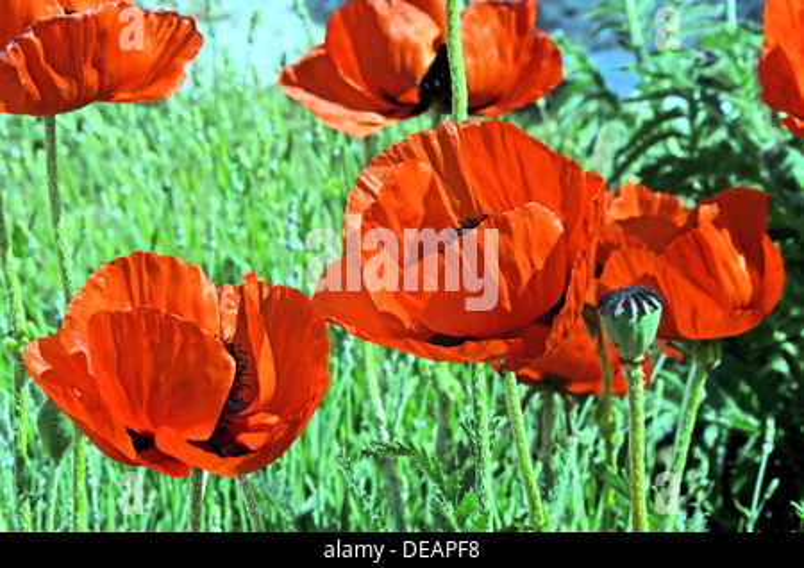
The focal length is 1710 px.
The poppy seed pod at (631, 320): how wide (inches)? Digits only.
Answer: 0.9
how long the red poppy flower at (183, 367) in real life
Give it in inches. Digits only.
Answer: 4.5
Depth-wise, which is further back, the poppy seed pod at (631, 320) or the dark flower center at (436, 83)?
Answer: dark flower center
